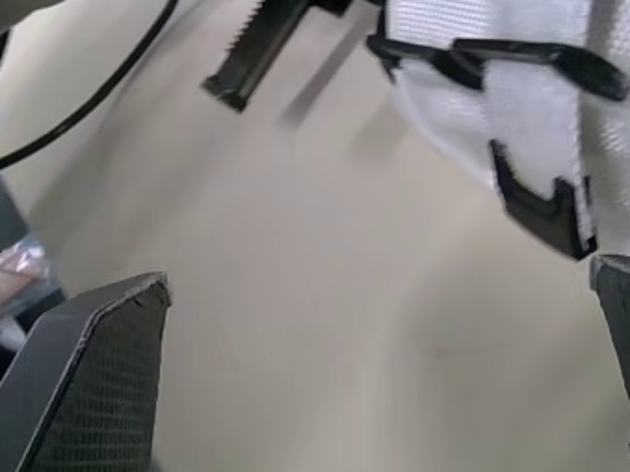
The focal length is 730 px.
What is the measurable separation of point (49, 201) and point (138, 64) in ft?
0.243

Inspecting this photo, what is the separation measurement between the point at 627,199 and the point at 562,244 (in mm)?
17

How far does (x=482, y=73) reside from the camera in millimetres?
121

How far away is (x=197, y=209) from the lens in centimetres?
25.6

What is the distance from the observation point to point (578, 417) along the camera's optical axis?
0.470 feet

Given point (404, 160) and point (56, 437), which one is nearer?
point (56, 437)

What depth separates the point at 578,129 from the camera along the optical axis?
106 mm

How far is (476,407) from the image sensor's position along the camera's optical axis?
6.22 inches

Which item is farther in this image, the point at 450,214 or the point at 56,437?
the point at 450,214

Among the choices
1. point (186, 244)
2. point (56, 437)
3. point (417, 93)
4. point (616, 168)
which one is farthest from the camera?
point (186, 244)

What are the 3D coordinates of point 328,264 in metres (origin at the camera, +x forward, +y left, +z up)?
(0.205, -0.004, -0.008)

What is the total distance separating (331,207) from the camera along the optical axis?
21.5cm

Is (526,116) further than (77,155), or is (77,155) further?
(77,155)

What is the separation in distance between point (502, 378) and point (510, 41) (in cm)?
7.8

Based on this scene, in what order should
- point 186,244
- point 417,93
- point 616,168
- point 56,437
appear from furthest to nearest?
point 186,244
point 417,93
point 616,168
point 56,437

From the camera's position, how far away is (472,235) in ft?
0.588

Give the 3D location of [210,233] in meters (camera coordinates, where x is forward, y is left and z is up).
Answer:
(0.245, 0.035, 0.001)

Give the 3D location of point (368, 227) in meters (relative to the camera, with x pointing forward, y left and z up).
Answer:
(0.202, -0.015, 0.002)

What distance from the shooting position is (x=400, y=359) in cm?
17.6

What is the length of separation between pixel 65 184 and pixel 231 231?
0.121 m

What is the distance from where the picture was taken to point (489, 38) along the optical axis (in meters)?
0.115

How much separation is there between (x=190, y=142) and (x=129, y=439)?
206mm

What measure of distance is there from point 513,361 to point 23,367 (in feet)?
0.370
